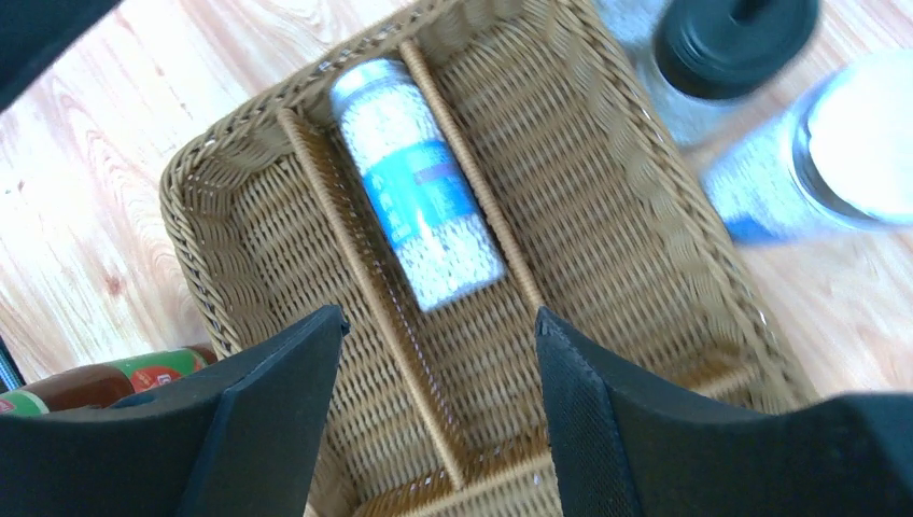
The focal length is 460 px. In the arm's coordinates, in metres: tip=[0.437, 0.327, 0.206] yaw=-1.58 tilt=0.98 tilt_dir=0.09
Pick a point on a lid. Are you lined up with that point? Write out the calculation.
Lid: at (727, 42)
Going straight down, the gripper lands at: (481, 310)
Error right in the image ≈ 0.118 m
Error up in the image ≈ 0.118 m
Image right, in the arm's axes = (cos(yaw), sin(yaw)) = (cos(-1.58), sin(-1.58)) = (-0.009, -1.000)
Image up, in the arm's axes = (-sin(yaw), cos(yaw)) = (1.000, -0.009)
Move = error right × image right + error up × image up = 0.118 × (-0.009, -1.000) + 0.118 × (1.000, -0.009) = (0.117, -0.119) m
New position = tip + move = (0.437, 0.327) + (0.117, -0.119) = (0.554, 0.208) m
Length of the move = √(0.117² + (-0.119)²) = 0.167 m
Lined up (within 0.02 m)? 0.167 ≥ 0.02, so no
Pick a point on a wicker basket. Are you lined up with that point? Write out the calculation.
Wicker basket: at (616, 247)
Going straight down, the gripper lands at: (481, 310)
Error right in the image ≈ 0.089 m
Error up in the image ≈ 0.041 m
Image right, in the arm's axes = (cos(yaw), sin(yaw)) = (cos(-1.58), sin(-1.58)) = (-0.009, -1.000)
Image up, in the arm's axes = (-sin(yaw), cos(yaw)) = (1.000, -0.009)
Move = error right × image right + error up × image up = 0.089 × (-0.009, -1.000) + 0.041 × (1.000, -0.009) = (0.040, -0.089) m
New position = tip + move = (0.437, 0.327) + (0.040, -0.089) = (0.477, 0.238) m
Length of the move = √(0.040² + (-0.089)²) = 0.098 m
Lined up (within 0.02 m)? 0.098 ≥ 0.02, so no
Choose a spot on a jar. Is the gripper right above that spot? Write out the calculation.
Jar: at (413, 180)
Going straight down, the gripper lands at: (481, 310)
Error right in the image ≈ -0.034 m
Error up in the image ≈ 0.075 m
Image right, in the arm's axes = (cos(yaw), sin(yaw)) = (cos(-1.58), sin(-1.58)) = (-0.009, -1.000)
Image up, in the arm's axes = (-sin(yaw), cos(yaw)) = (1.000, -0.009)
Move = error right × image right + error up × image up = -0.034 × (-0.009, -1.000) + 0.075 × (1.000, -0.009) = (0.075, 0.033) m
New position = tip + move = (0.437, 0.327) + (0.075, 0.033) = (0.512, 0.360) m
Length of the move = √(0.075² + 0.033²) = 0.082 m
Lined up (within 0.02 m)? 0.082 ≥ 0.02, so no
